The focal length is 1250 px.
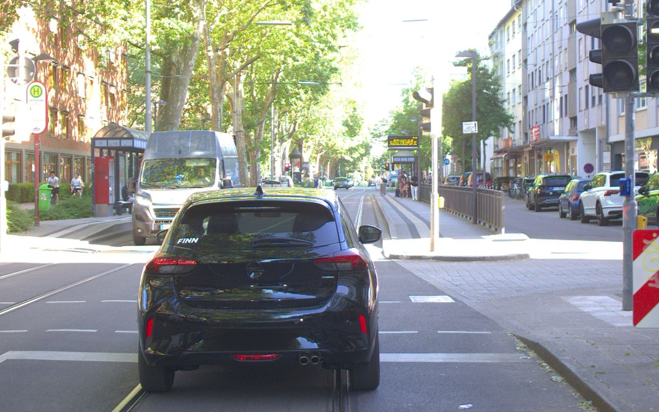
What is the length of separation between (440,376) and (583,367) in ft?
3.57

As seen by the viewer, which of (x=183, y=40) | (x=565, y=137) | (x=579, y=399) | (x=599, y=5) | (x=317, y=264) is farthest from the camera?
(x=565, y=137)

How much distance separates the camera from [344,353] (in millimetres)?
8170

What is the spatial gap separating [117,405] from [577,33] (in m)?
69.8

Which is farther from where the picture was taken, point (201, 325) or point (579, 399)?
point (579, 399)

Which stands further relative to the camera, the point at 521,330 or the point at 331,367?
the point at 521,330

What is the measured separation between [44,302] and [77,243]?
39.7ft

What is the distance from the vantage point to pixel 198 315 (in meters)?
8.13

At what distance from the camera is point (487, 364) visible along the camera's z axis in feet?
33.7

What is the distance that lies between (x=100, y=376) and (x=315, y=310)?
2.36 meters

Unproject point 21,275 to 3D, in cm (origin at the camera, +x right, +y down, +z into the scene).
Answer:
(-479, 108, 1943)

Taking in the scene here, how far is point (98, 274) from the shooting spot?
64.5 feet

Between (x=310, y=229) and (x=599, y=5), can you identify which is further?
(x=599, y=5)

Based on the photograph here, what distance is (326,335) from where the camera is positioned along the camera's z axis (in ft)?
26.6

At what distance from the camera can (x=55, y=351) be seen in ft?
35.9

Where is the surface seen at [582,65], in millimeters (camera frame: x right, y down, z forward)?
(14785, -8139, 72964)

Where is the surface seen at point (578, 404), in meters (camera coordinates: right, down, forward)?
(1.68, 1.33, 8.45)

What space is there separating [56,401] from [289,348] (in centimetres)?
181

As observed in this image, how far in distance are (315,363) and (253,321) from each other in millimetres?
527

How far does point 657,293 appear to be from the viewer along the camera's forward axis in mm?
9437

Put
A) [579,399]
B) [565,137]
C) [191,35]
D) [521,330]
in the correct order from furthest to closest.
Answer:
[565,137] > [191,35] > [521,330] > [579,399]

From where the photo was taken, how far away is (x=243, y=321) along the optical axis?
8.03 metres

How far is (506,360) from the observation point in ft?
34.4
